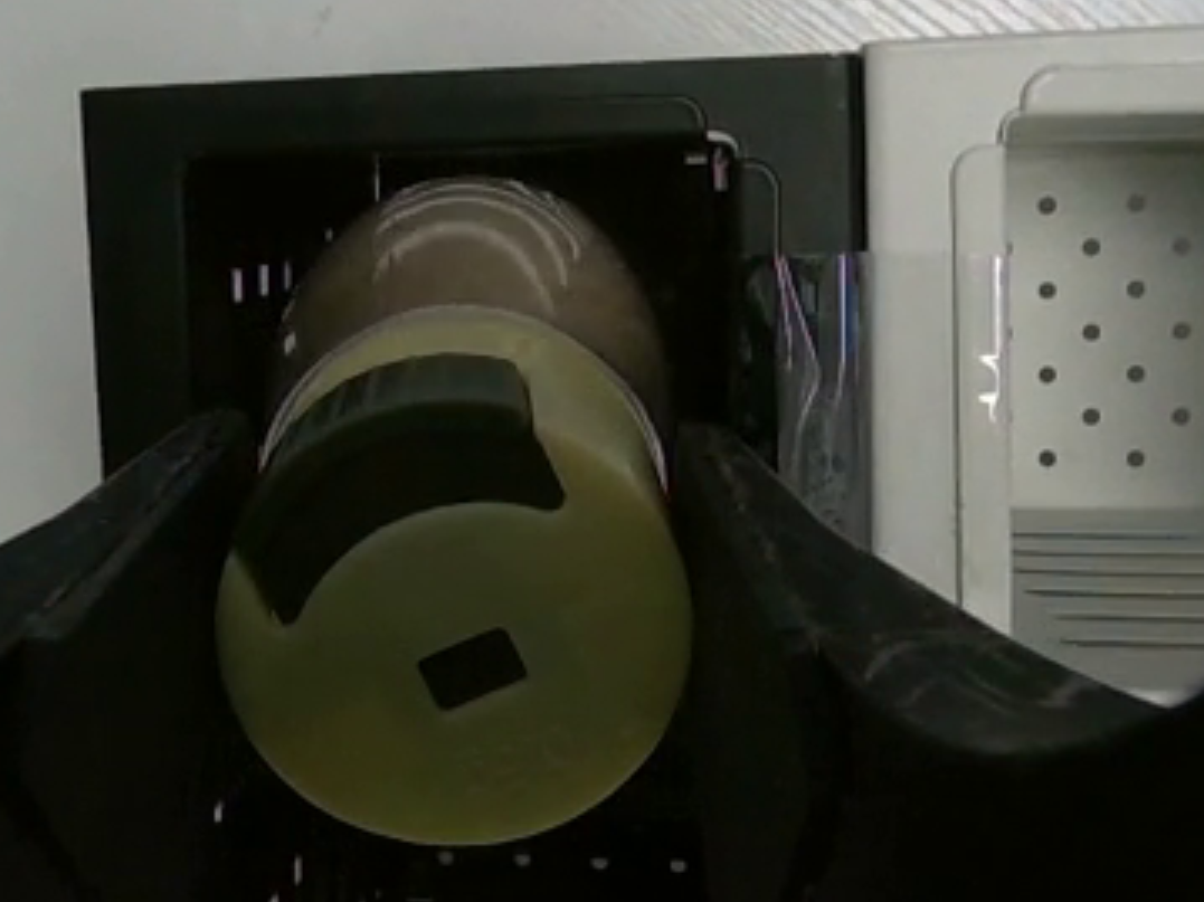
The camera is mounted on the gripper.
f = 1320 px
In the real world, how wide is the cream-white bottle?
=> 1.5 inches
